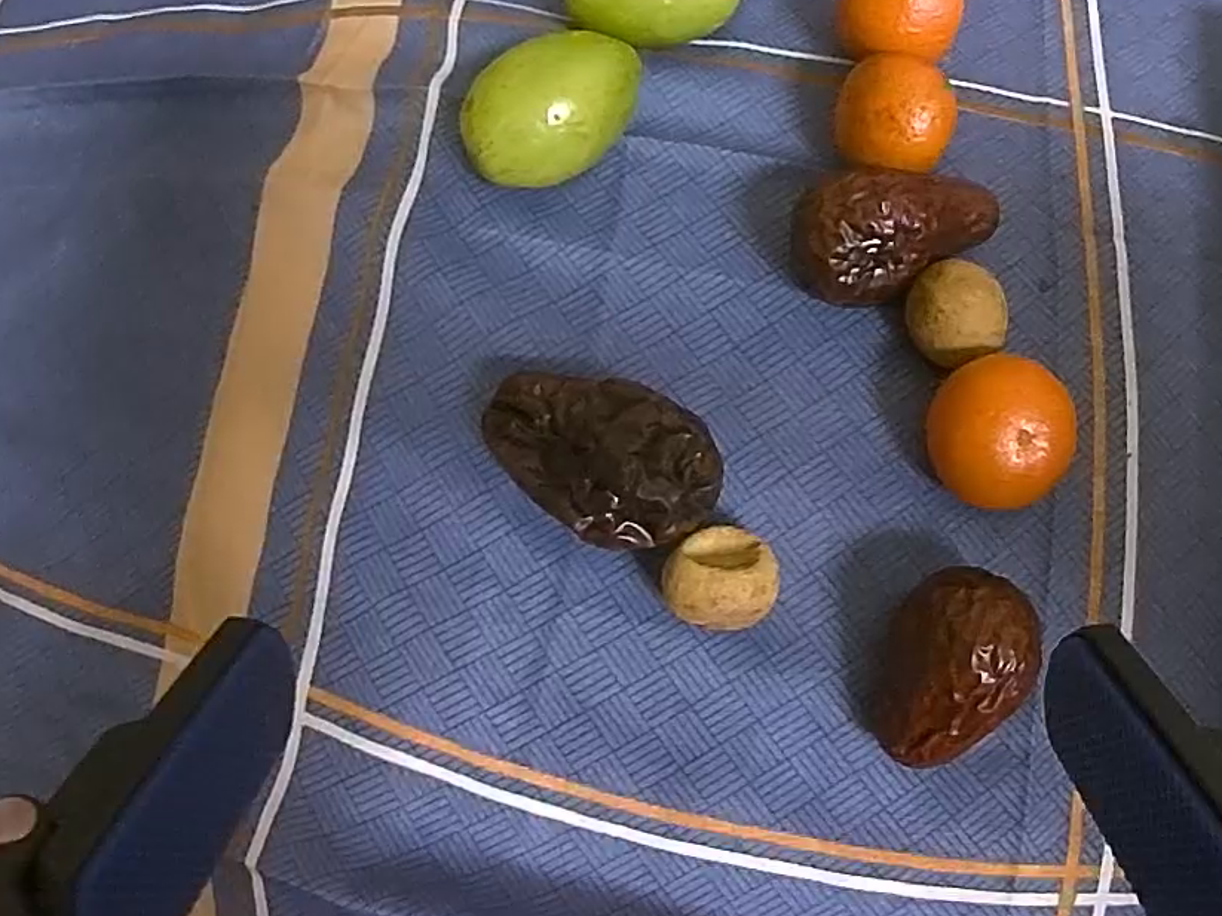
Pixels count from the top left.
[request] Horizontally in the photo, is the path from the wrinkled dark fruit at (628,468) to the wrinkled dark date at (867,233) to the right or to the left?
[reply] right
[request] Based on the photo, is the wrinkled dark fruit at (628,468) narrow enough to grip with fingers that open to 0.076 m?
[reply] yes
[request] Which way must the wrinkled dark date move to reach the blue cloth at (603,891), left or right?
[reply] left
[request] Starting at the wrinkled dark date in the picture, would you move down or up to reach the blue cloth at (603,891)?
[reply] down
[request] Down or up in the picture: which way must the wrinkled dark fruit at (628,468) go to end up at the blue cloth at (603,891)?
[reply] down
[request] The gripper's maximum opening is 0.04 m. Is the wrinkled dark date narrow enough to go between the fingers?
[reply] yes
